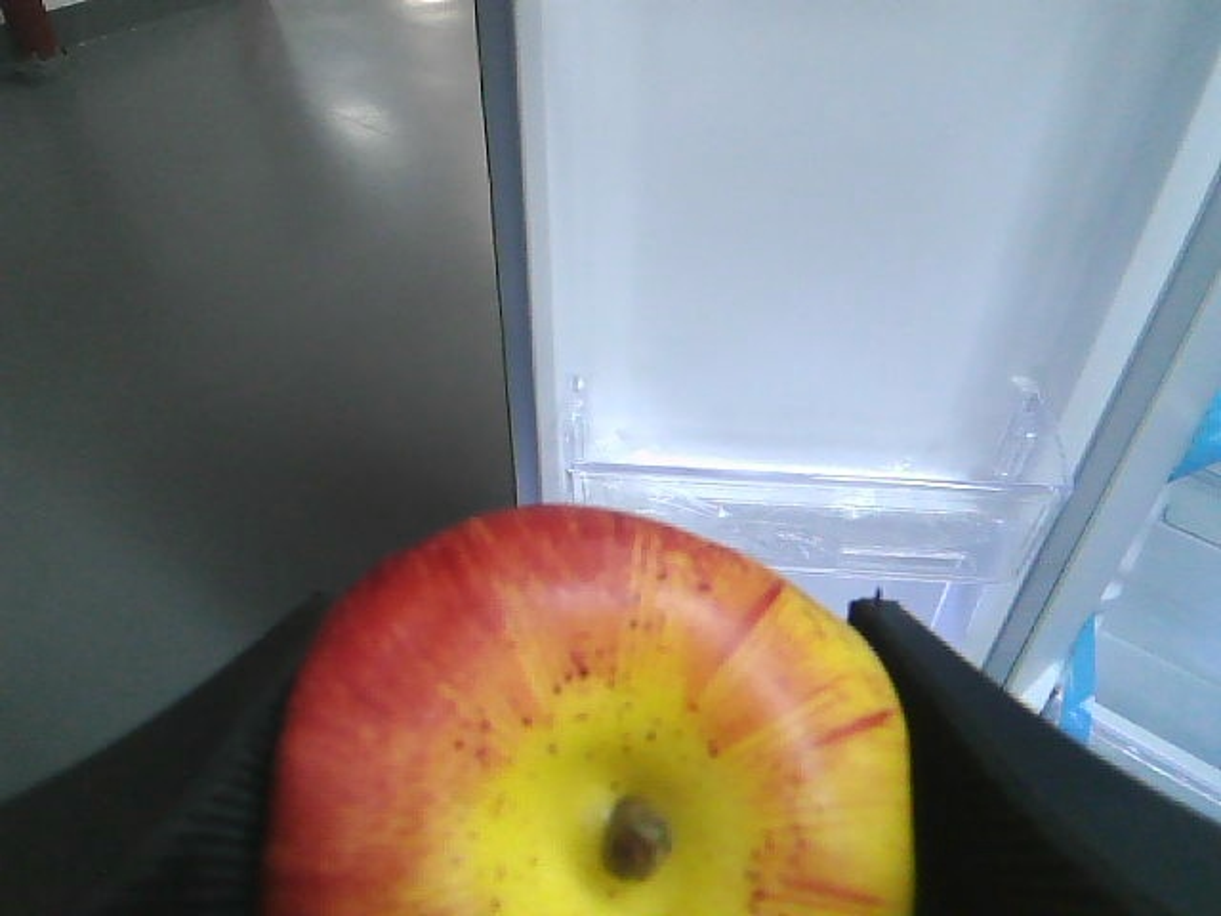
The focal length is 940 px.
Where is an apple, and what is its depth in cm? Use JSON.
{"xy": [569, 710], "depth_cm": 8.7}
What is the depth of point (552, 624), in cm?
8.9
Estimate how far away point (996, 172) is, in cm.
47.7
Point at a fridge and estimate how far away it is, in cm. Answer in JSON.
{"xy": [859, 271], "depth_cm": 51.9}
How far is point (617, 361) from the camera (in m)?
0.563
